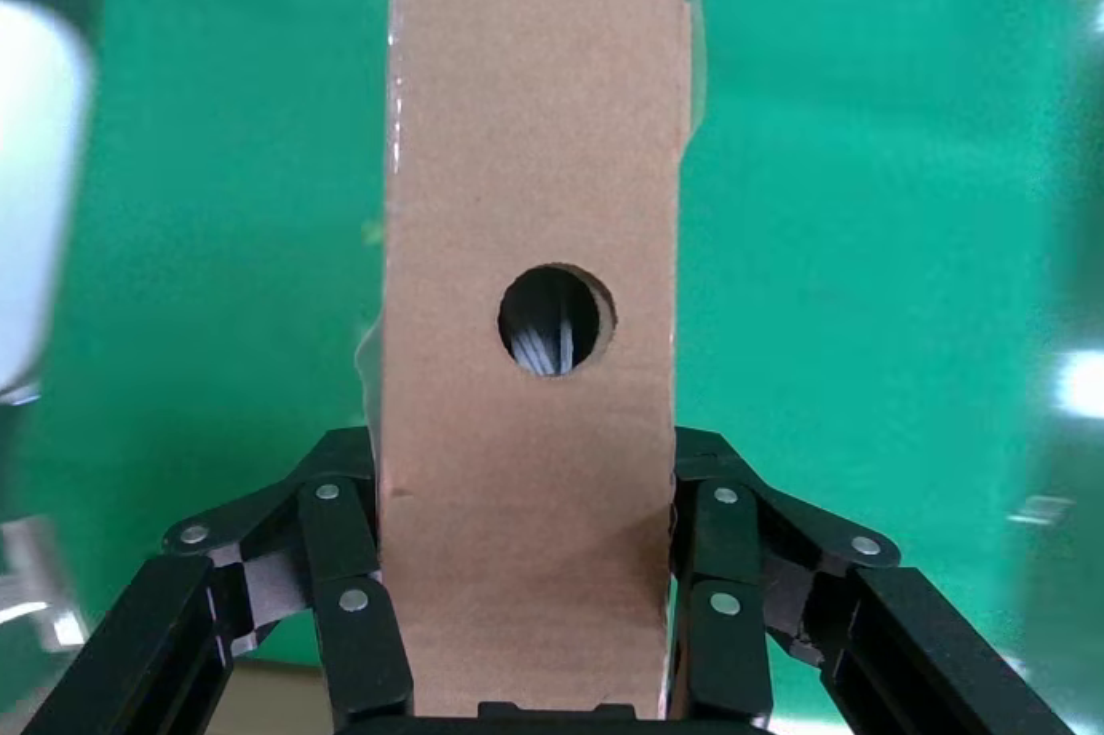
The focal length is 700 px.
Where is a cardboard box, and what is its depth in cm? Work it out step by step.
Location: (539, 128)
Opposite edges: (383, 350), (674, 359)
Size in pixels = √((674 - 383)² + (359 - 350)²) = 291 px
True size ≈ 4.8 cm
Depth = focal length · true size / size in pixels = 700 · 4.8 / 291 = 11.5 cm
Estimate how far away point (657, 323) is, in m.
0.116
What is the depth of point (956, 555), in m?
0.408
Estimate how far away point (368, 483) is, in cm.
12.2
